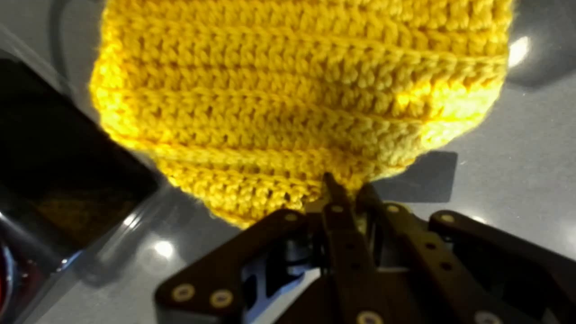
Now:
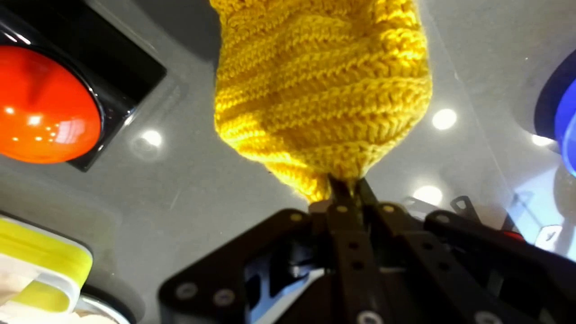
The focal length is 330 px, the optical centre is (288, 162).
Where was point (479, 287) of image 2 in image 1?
on the gripper
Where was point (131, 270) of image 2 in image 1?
out of view
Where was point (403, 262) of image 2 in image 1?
on the gripper
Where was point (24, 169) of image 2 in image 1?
out of view
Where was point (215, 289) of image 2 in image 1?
on the gripper
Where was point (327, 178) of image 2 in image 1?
moved
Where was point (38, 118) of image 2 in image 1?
out of view
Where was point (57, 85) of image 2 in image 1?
out of view
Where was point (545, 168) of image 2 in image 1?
out of view
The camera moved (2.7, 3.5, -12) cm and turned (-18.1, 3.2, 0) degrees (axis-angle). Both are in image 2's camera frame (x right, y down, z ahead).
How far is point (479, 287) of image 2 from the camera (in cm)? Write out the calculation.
Match in image 1: it moves with the camera, so can't triangulate
Depth by eye: about 7.8 cm
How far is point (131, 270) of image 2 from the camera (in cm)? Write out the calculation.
Match in image 1: out of view, so can't triangulate
Depth by eye: about 49.0 cm
